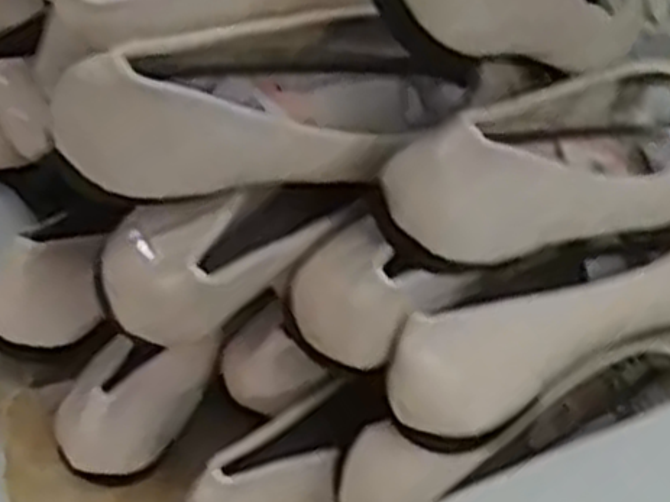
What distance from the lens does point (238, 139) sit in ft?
1.359

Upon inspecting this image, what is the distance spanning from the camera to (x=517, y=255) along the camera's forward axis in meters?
0.451

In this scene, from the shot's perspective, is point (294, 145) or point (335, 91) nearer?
point (294, 145)

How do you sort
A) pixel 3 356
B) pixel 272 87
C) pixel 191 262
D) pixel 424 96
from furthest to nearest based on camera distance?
pixel 3 356, pixel 424 96, pixel 272 87, pixel 191 262

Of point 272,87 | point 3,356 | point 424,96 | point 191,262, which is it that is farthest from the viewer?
point 3,356

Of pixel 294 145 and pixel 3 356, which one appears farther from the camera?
pixel 3 356

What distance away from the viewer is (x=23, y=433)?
0.559 meters

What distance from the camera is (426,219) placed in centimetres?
41.6

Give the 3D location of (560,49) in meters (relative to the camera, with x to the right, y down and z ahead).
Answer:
(0.094, -0.084, 0.461)

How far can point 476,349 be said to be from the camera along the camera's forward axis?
0.462 metres

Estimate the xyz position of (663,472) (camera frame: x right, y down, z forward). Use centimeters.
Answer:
(13.9, 9.4, 46.6)

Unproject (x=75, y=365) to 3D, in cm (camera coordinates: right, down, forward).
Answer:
(-13.2, 5.8, 56.7)

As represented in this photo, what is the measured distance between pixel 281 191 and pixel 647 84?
200mm

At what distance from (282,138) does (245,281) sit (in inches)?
2.29

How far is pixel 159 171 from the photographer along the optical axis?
1.329 feet

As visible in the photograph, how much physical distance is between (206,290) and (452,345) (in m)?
0.107

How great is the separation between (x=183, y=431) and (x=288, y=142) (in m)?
0.192

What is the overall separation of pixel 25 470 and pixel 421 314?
0.724ft

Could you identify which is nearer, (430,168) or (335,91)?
(430,168)

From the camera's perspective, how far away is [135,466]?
1.749 feet

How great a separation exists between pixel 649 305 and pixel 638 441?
0.083 metres

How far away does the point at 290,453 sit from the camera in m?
0.496

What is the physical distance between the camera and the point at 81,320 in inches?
22.40
